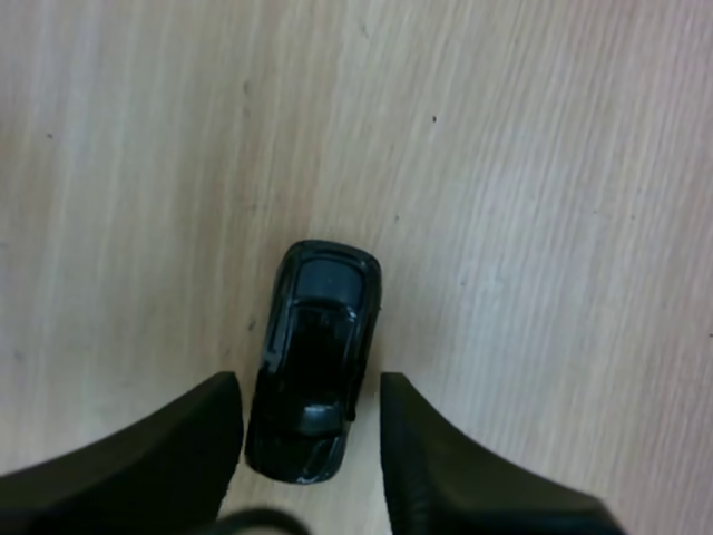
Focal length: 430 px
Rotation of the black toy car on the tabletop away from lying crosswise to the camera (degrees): 78
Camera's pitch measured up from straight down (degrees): 8
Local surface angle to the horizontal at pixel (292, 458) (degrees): 9
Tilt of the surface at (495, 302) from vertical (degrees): 90
